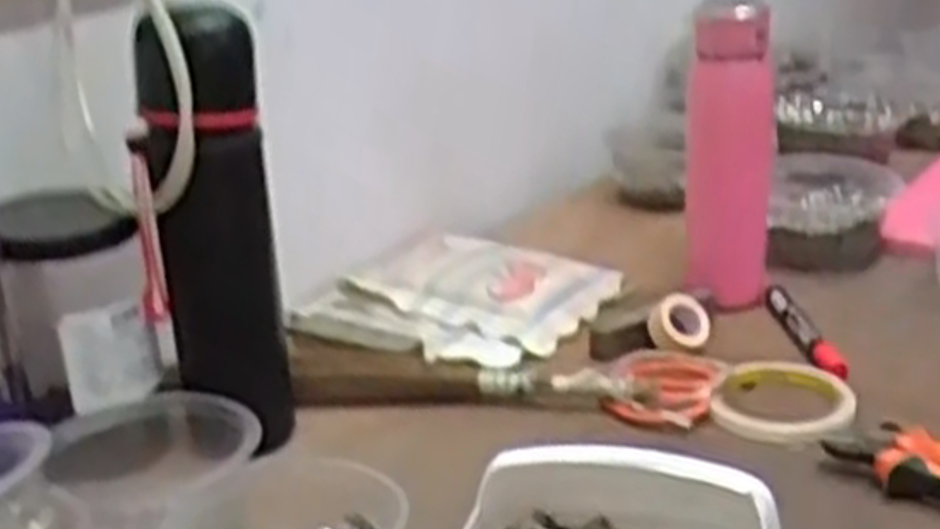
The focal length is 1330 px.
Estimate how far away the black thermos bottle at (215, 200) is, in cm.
75.7
